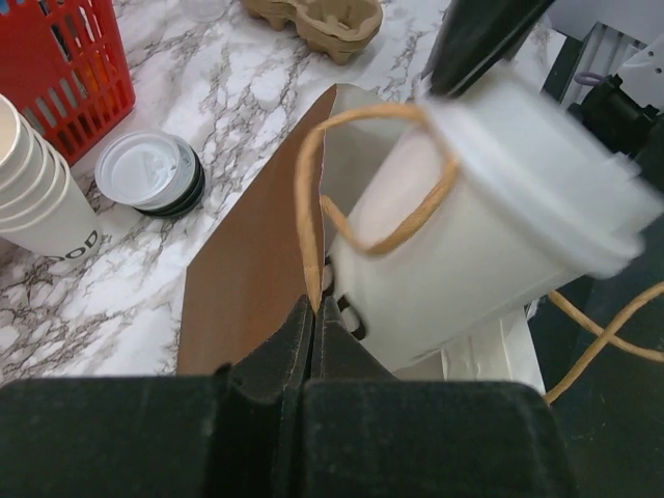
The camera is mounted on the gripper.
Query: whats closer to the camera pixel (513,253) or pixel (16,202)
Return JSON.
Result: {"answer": "pixel (513,253)"}
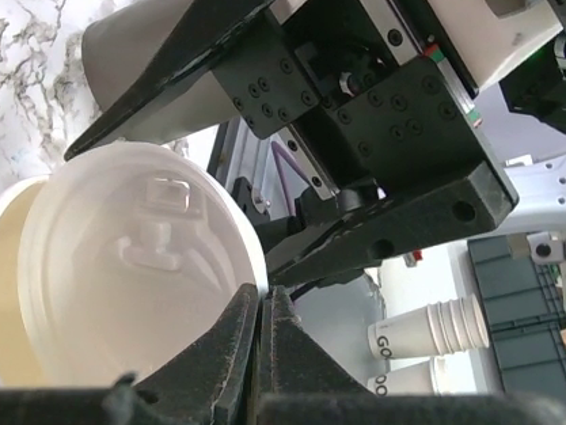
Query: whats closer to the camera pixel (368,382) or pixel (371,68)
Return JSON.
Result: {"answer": "pixel (371,68)"}
